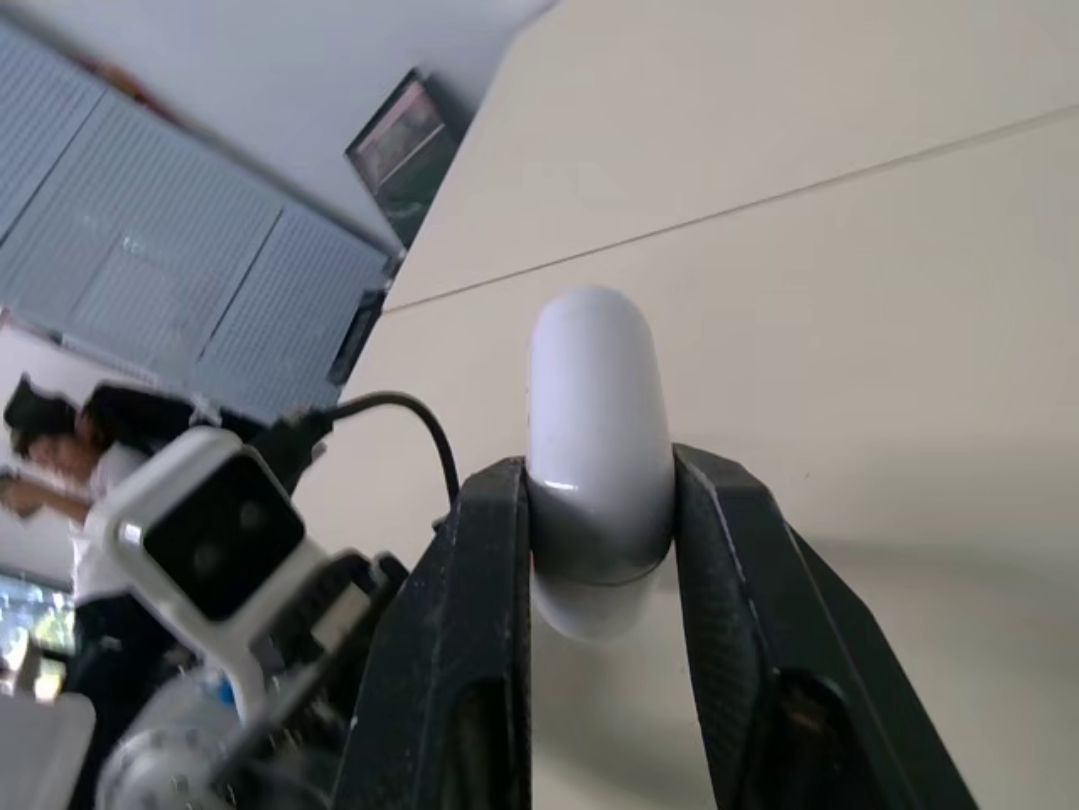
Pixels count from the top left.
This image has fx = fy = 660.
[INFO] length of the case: 55 millimetres.
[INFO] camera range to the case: 86 millimetres.
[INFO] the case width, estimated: 20 millimetres.
